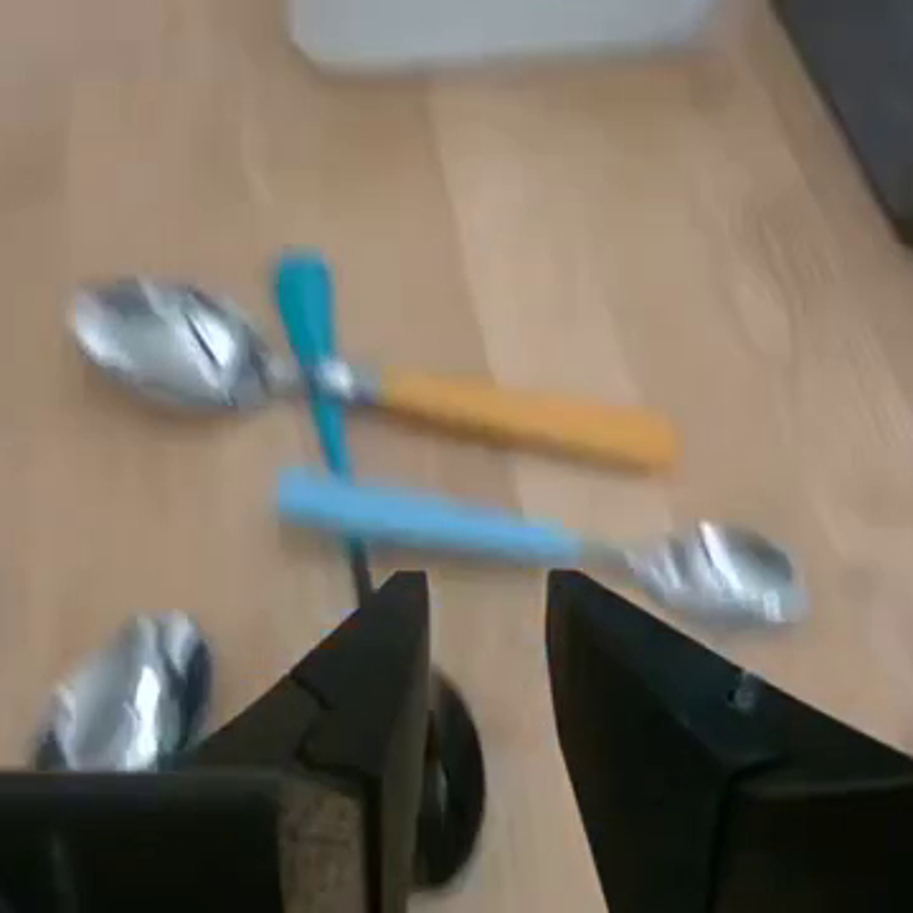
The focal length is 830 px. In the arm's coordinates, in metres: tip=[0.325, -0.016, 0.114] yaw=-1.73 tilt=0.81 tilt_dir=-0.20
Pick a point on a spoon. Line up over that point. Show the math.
Spoon: at (713, 571)
Spot straight below the gripper: (425, 734)
Gap right in the image ≈ 0.083 m
Gap up in the image ≈ 0.044 m
Image right, in the arm's axes = (cos(yaw), sin(yaw)) = (cos(-1.73), sin(-1.73)) = (-0.159, -0.987)
Image up, in the arm's axes = (-sin(yaw), cos(yaw)) = (0.987, -0.159)
Move = gap right × image right + gap up × image up = 0.083 × (-0.159, -0.987) + 0.044 × (0.987, -0.159) = (0.030, -0.089) m
New position = tip + move = (0.325, -0.016) + (0.030, -0.089) = (0.355, -0.105) m
Distance to move = √(0.030² + (-0.089)²) = 0.094 m
Lined up before the move (within 0.02 m)? 0.094 ≥ 0.02, so no
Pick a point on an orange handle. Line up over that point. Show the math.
Orange handle: at (584, 429)
Spot straight below the gripper: (425, 734)
Gap right in the image ≈ 0.050 m
Gap up in the image ≈ 0.091 m
Image right, in the arm's axes = (cos(yaw), sin(yaw)) = (cos(-1.73), sin(-1.73)) = (-0.159, -0.987)
Image up, in the arm's axes = (-sin(yaw), cos(yaw)) = (0.987, -0.159)
Move = gap right × image right + gap up × image up = 0.050 × (-0.159, -0.987) + 0.091 × (0.987, -0.159) = (0.082, -0.064) m
New position = tip + move = (0.325, -0.016) + (0.082, -0.064) = (0.407, -0.080) m
Distance to move = √(0.082² + (-0.064)²) = 0.104 m
Lined up before the move (within 0.02 m)? 0.104 ≥ 0.02, so no
